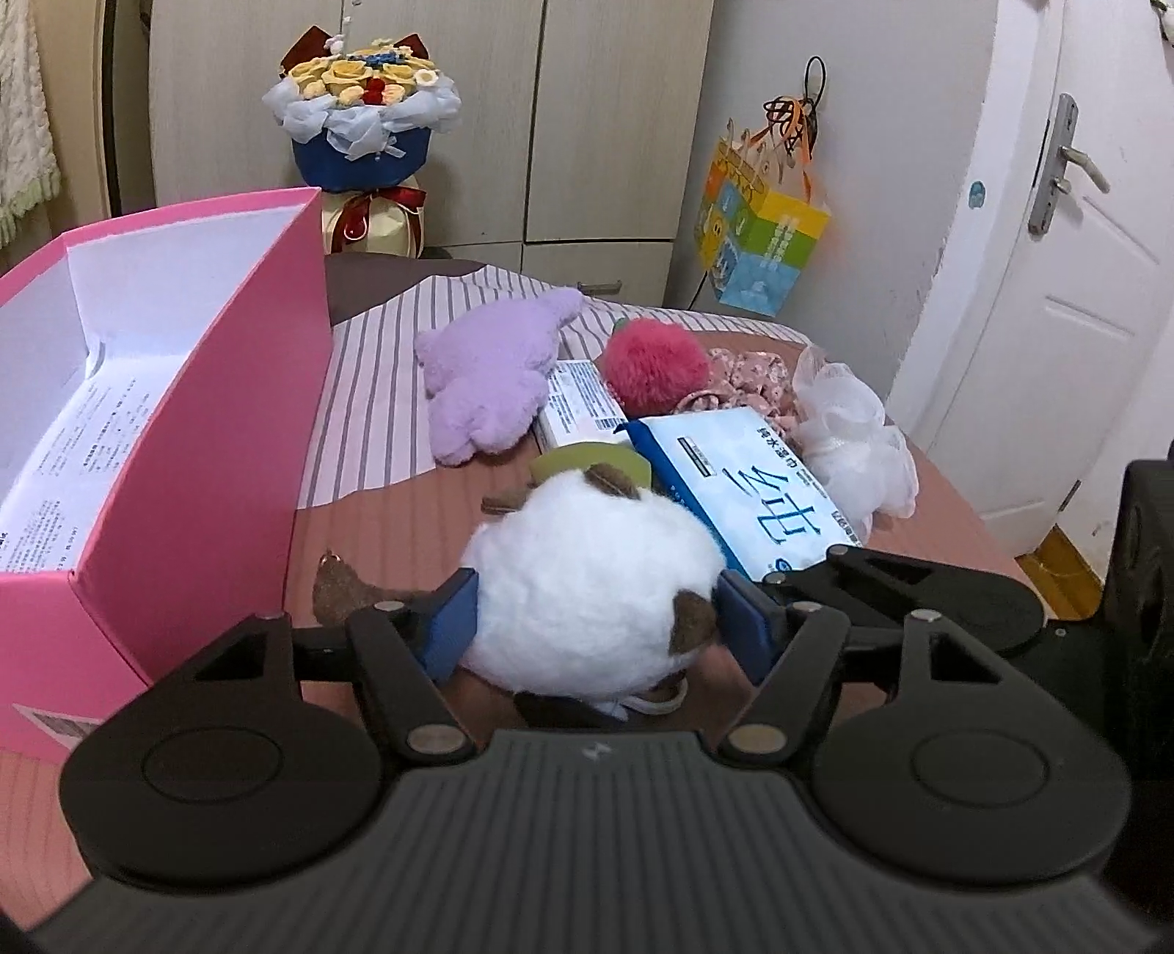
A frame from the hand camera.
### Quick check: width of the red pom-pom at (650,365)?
Approximately 5.2 centimeters.

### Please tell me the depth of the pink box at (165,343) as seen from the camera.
Somewhere near 27.6 centimeters.

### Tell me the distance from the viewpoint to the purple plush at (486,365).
It's roughly 25.7 centimeters from the lens.

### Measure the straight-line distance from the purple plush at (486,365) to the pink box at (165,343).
Somewhere around 23.6 centimeters.

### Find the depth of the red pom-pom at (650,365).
Around 27.0 centimeters.

